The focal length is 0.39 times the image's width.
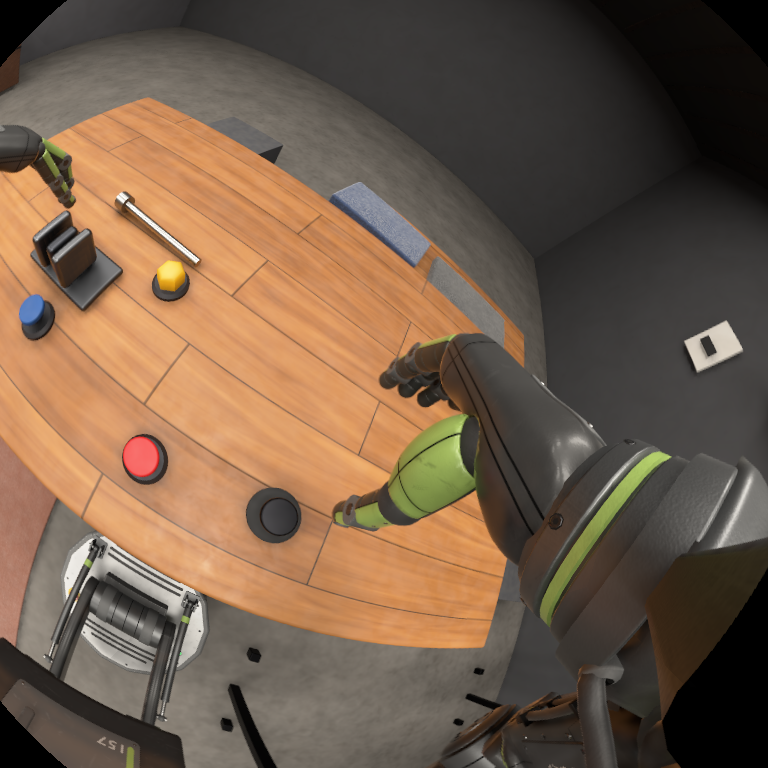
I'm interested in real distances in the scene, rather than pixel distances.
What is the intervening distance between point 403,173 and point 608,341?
2942 millimetres

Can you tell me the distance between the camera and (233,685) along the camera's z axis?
65.5 cm

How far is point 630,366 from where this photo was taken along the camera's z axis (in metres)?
2.157

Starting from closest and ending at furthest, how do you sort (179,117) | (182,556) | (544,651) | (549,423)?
(549,423) → (182,556) → (179,117) → (544,651)

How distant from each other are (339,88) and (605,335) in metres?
5.355

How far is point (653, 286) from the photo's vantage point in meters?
2.217

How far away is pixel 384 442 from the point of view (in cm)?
60.2

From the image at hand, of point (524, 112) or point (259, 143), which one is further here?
point (524, 112)

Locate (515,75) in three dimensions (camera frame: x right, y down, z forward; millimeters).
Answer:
(1879, -4408, 2336)

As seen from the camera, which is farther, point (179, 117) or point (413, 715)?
point (413, 715)

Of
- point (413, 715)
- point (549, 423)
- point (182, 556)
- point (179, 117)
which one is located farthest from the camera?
point (413, 715)

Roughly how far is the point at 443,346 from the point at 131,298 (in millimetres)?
548

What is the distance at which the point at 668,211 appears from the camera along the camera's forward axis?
2.243 meters

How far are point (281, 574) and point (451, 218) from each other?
3630 millimetres

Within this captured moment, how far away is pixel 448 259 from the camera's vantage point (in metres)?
1.575

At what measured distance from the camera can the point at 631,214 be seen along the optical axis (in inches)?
113.98

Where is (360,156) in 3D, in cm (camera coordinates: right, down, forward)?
(-24.5, -237.3, 250.1)

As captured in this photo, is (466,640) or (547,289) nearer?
(466,640)

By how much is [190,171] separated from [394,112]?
15.724ft

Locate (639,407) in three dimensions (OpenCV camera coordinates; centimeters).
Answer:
(217.1, 20.0, 189.7)

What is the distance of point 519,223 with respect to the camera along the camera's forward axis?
4312mm

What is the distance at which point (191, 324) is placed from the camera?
17.51 inches

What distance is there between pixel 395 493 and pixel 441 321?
797 millimetres
